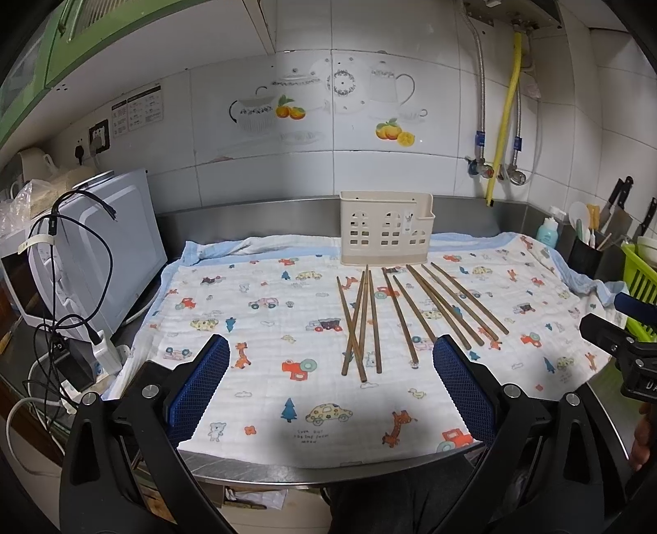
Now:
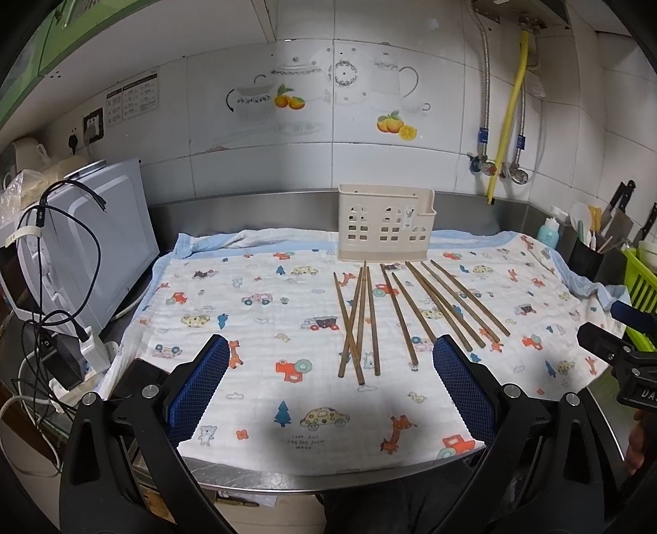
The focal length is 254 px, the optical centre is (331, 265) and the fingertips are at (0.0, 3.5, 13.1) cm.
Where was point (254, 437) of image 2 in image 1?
[261, 433]
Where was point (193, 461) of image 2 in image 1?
[202, 456]
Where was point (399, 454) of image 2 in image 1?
[400, 448]
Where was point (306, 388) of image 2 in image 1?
[311, 386]
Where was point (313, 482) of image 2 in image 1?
[318, 474]
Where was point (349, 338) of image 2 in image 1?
[352, 338]
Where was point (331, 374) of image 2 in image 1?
[335, 372]
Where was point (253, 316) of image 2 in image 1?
[259, 319]
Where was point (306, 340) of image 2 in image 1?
[311, 341]
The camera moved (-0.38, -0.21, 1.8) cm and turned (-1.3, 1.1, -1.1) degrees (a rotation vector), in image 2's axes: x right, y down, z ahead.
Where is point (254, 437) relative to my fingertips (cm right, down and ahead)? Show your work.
Same point in image 1: (261, 433)
Lens distortion: too large to triangulate
Estimated depth ~ 20.9 cm
Right of the camera ~ -8.0 cm
Down from the camera ~ 17.8 cm
From the fingertips = (right, down, depth) - fingertips = (-8.0, 17.8, 20.9) - (0.0, 3.5, 13.1) = (-8.0, 14.3, 7.8) cm
Is that point where the fingertips would close? no
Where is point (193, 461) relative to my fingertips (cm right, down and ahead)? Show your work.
Same point in image 1: (202, 456)
Lens distortion: too large to triangulate
Estimated depth ~ 17.2 cm
Right of the camera ~ -14.2 cm
Down from the camera ~ 20.1 cm
From the fingertips = (right, down, depth) - fingertips = (-14.2, 20.1, 17.2) - (0.0, 3.5, 13.1) = (-14.2, 16.6, 4.1) cm
Is that point where the fingertips would close? no
